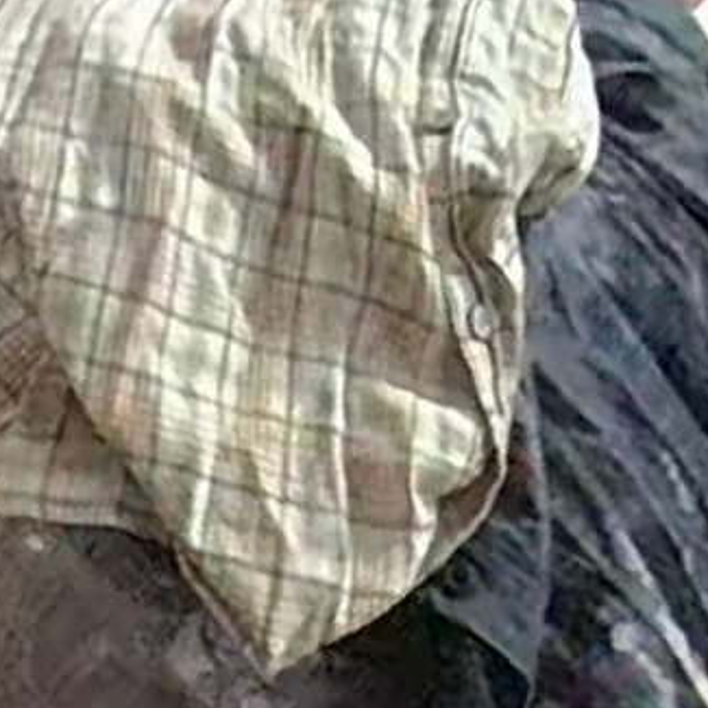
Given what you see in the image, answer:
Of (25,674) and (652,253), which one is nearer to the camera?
(25,674)

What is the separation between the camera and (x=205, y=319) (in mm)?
522

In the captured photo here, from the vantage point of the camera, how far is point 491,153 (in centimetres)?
53.7

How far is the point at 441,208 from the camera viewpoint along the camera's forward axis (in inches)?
21.01

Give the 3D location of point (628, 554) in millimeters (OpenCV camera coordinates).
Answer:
(111, 81, 596)

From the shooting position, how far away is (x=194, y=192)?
0.525 m

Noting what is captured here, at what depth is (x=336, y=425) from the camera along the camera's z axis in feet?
1.722

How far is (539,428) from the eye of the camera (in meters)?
0.583

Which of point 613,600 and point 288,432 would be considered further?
point 613,600

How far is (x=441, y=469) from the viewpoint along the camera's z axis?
1.719 feet

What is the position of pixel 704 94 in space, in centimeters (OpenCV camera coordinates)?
(16.9, -12.5, 70.8)

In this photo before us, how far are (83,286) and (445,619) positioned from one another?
18.2 cm

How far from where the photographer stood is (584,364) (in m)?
0.612

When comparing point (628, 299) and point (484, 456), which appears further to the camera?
point (628, 299)

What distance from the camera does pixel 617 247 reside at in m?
0.632

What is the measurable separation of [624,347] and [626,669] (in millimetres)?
135

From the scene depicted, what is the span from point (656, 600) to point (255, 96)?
26.2cm

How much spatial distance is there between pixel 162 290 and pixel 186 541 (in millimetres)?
88

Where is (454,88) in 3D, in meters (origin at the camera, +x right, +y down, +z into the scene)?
(0.040, -0.105, 0.577)

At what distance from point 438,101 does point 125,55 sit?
0.407 feet

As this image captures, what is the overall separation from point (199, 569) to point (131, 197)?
0.134 meters
